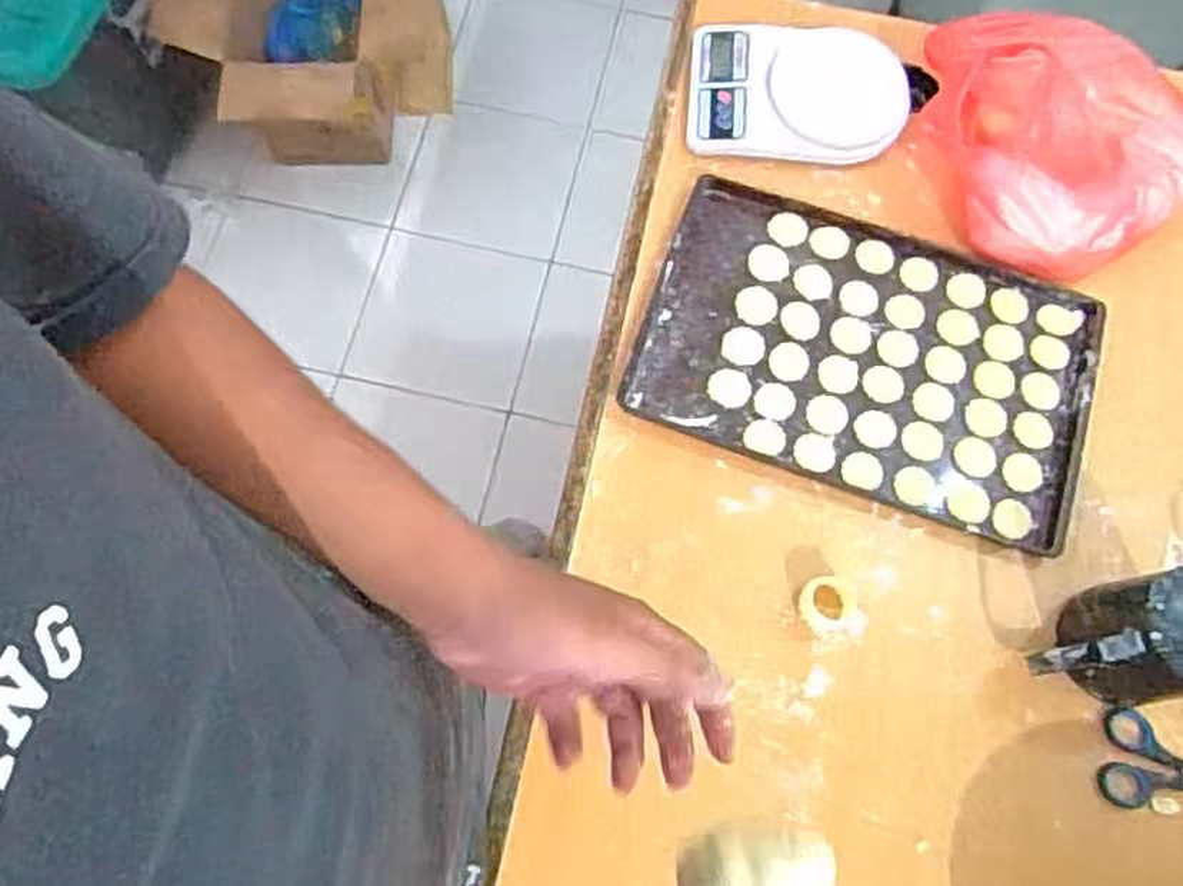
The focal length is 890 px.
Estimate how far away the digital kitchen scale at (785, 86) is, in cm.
83.3
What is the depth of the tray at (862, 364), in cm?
76.6
